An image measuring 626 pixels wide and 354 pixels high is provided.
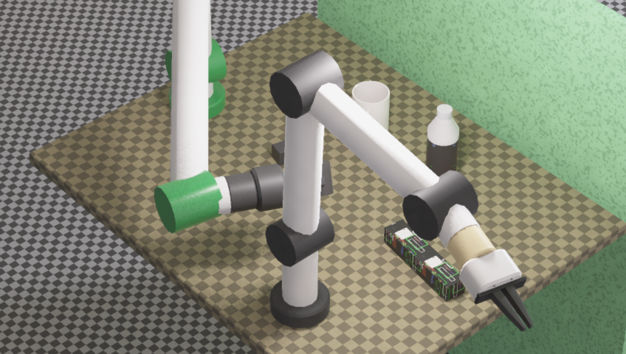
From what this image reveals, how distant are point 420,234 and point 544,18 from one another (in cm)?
75.5

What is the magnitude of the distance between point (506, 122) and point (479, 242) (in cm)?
92.3

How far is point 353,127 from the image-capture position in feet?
10.02

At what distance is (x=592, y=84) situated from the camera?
11.817 feet

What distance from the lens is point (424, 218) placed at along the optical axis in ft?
9.90

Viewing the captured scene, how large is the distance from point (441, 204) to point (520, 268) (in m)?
0.59

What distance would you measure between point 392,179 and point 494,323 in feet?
4.11

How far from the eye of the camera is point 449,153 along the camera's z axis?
3680 millimetres

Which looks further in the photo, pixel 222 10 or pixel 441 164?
pixel 222 10

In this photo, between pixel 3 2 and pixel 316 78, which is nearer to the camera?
pixel 316 78

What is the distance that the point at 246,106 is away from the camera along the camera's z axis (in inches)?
154.18

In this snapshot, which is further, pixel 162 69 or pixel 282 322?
pixel 162 69

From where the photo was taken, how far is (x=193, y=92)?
11.440 ft

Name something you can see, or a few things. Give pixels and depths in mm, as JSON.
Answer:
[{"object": "bottle", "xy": [442, 141], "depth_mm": 3659}]

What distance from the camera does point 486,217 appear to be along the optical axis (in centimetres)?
365.5

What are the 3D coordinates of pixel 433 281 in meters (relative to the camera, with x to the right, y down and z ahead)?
(0.224, 0.194, 3.483)

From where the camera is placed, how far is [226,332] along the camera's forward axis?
446.9 cm

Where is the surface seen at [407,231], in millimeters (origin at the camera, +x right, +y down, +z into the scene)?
(179, 105, 3564)
